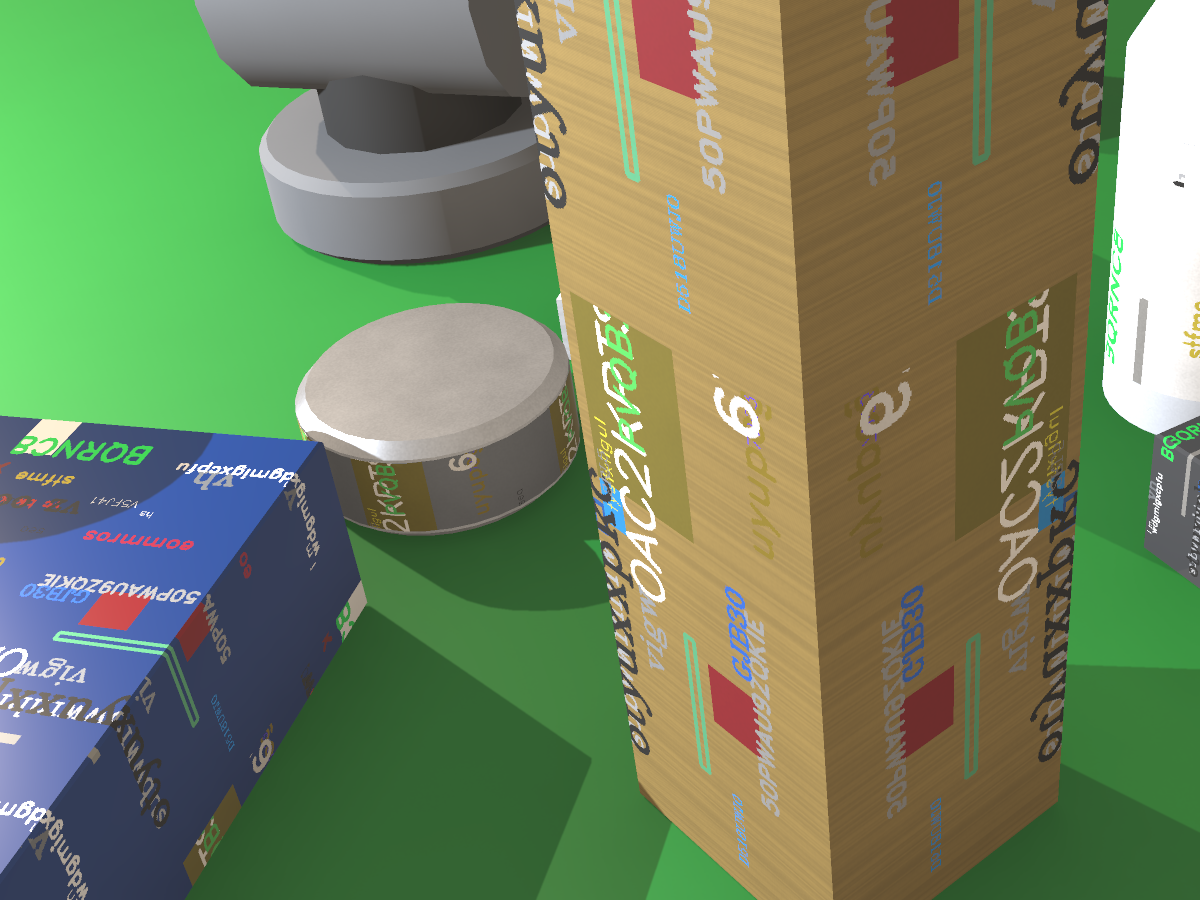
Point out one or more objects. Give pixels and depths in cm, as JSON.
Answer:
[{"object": "can", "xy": [442, 417], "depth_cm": 46.1}]

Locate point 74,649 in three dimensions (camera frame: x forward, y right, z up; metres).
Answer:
(0.360, -0.120, -0.045)

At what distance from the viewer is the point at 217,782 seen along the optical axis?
0.381 m

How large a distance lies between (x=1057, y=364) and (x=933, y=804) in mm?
98

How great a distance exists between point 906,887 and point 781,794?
0.136 ft

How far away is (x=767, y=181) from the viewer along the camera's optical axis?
0.231 meters

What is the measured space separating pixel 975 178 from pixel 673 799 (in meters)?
0.173

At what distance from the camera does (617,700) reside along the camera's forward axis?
1.337ft

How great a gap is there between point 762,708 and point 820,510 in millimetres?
60

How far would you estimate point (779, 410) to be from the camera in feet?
0.839

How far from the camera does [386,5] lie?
1.850ft

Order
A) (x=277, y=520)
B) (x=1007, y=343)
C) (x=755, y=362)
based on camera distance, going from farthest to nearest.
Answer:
(x=277, y=520) → (x=1007, y=343) → (x=755, y=362)

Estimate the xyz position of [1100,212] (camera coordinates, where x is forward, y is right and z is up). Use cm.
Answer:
(58.2, 18.4, 8.7)

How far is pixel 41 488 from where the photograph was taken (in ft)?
1.364

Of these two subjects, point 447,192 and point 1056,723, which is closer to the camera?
point 1056,723

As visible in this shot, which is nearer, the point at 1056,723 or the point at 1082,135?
the point at 1082,135

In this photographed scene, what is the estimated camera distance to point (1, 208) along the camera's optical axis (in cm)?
70.8

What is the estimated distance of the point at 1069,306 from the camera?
283 mm
